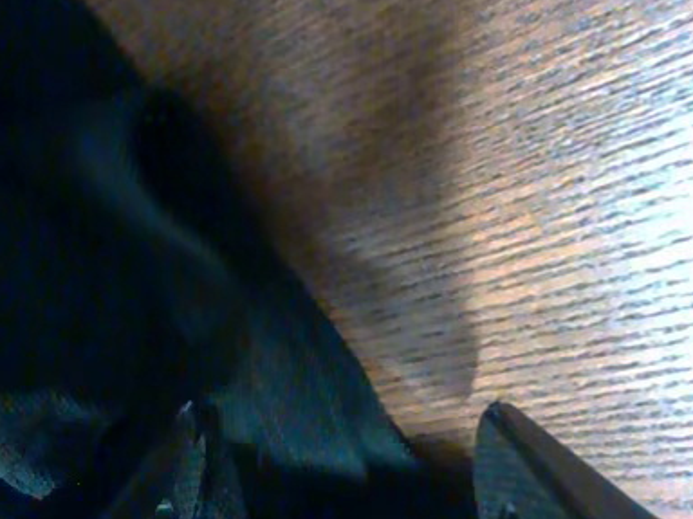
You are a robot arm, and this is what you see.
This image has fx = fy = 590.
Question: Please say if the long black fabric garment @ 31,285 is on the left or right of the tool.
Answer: left

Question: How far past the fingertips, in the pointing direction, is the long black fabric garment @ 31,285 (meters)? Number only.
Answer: 0.016

